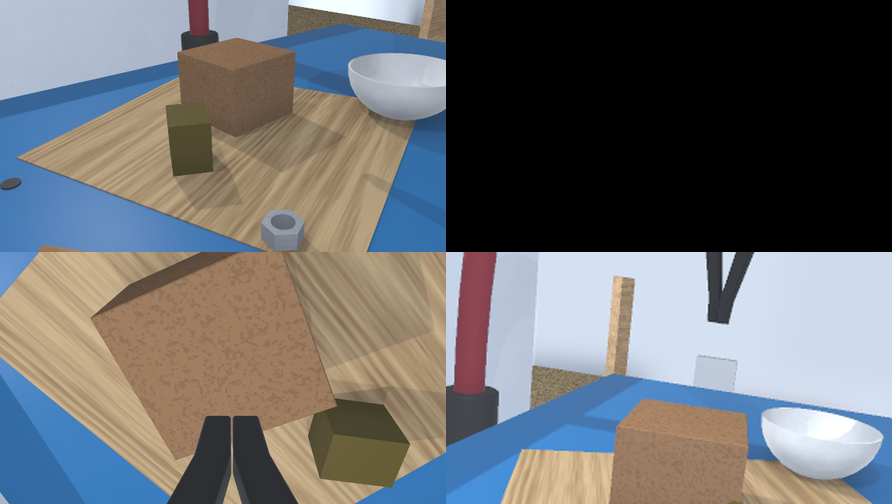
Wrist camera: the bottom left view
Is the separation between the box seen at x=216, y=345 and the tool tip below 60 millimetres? no
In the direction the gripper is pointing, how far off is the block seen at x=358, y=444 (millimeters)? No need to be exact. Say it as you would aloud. one hundred twenty-seven millimetres
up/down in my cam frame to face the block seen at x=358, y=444 down
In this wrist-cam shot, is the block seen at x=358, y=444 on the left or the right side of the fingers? right
